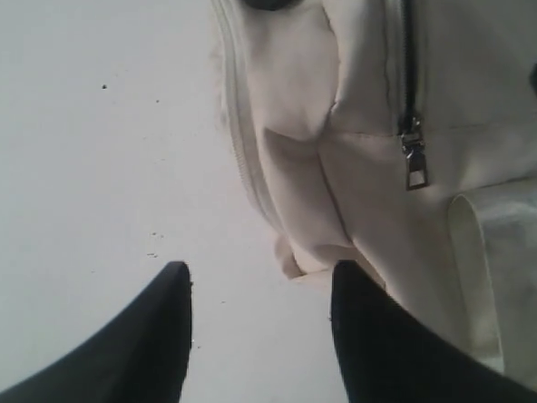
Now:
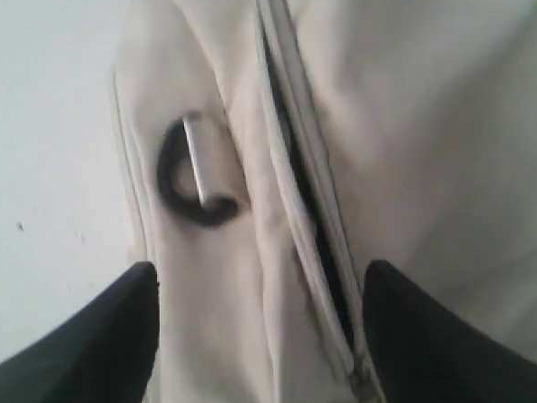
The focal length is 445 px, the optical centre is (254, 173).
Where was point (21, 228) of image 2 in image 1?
[106, 87]
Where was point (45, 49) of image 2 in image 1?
out of view
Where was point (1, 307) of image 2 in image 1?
[86, 150]
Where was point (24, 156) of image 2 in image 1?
[107, 26]
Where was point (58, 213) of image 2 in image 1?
[135, 78]
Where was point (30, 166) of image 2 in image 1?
[111, 35]
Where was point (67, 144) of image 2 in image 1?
[145, 19]
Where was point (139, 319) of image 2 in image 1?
on the gripper
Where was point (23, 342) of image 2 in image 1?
[104, 179]
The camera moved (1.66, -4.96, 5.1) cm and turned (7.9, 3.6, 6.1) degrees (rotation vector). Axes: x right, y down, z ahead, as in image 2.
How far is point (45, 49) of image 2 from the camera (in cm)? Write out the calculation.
Same point in image 1: out of view, so can't triangulate
Depth by eye ~ 42.1 cm
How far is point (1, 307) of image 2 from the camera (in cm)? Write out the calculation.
Same point in image 1: (86, 150)
Lens distortion: small
With the camera's turn undone = (86, 150) rotated by (-7.9, -3.6, -6.1) degrees = (54, 232)
Parallax in y = 232 - 307 = -75 px
Pixels from centre = 232 - 173 = 59 px
Depth = (focal length * move down - pixels from centre * move ahead) / parallax = (445 * (-4.96) - 59 * 5.1) / (-75) = (-2207.2 - 300.9) / (-75) = -2508.1 / (-75) = 33.4 cm
